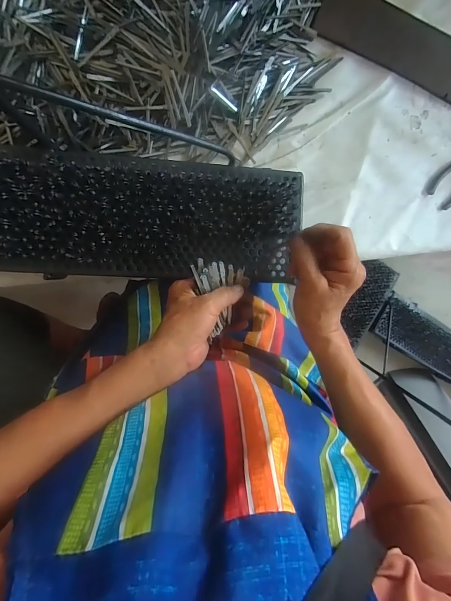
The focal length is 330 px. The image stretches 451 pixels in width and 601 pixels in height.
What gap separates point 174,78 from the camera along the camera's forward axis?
405 mm

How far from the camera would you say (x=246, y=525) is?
0.203m

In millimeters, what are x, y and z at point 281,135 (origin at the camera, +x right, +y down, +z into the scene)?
(83, -244, 466)

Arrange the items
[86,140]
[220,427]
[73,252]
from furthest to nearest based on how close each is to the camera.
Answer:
1. [86,140]
2. [73,252]
3. [220,427]

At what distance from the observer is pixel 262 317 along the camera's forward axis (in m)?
0.476

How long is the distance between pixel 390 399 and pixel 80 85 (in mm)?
1150

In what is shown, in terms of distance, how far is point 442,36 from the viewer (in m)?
0.466

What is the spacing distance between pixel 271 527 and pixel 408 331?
3.326 ft

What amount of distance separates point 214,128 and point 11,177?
259mm

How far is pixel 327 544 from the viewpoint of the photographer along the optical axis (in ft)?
0.715

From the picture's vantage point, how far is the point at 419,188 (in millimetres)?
500

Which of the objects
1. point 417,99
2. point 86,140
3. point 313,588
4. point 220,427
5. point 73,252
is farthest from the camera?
point 417,99

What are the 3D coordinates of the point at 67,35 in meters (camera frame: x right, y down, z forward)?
(-0.194, -0.327, 0.390)

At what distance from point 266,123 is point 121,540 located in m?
0.481

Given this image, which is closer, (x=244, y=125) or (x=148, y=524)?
(x=148, y=524)

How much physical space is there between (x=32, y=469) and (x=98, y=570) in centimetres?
13.9

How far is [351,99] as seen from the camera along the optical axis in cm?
46.7

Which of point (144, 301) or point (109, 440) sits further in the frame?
point (144, 301)

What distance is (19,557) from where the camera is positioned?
7.60 inches

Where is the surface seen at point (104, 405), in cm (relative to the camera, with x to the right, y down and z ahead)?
(-10.7, 9.2, 30.7)

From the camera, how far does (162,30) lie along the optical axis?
40.6cm

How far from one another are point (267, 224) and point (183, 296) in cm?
14.7

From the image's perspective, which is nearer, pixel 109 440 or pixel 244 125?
pixel 109 440
